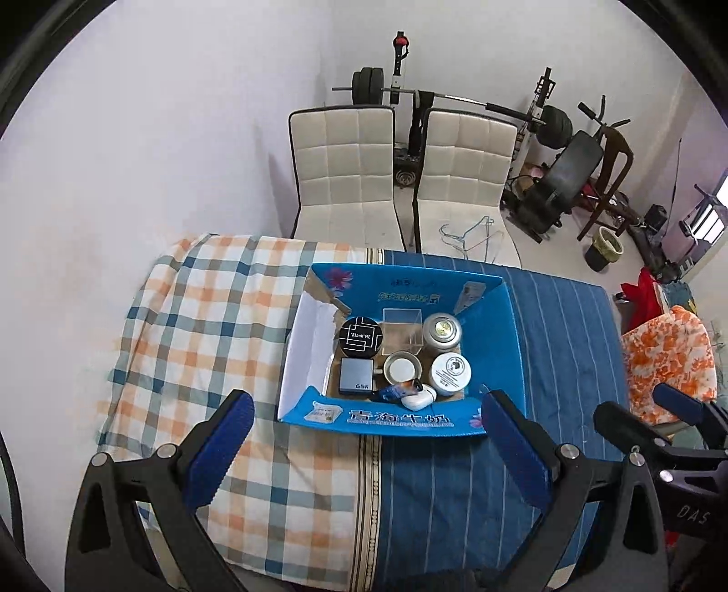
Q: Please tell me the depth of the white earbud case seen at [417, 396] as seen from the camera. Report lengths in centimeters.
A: Looks like 40.7 centimeters.
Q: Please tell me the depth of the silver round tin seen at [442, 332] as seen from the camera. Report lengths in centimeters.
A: Looks like 43.7 centimeters.
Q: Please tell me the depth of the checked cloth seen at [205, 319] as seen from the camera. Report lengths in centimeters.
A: Looks like 50.2 centimeters.
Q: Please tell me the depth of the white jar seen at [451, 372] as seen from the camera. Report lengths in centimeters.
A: Looks like 42.1 centimeters.
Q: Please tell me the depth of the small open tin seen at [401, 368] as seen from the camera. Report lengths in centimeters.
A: Looks like 44.8 centimeters.
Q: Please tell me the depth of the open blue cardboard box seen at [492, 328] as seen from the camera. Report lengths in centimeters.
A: Looks like 42.8 centimeters.
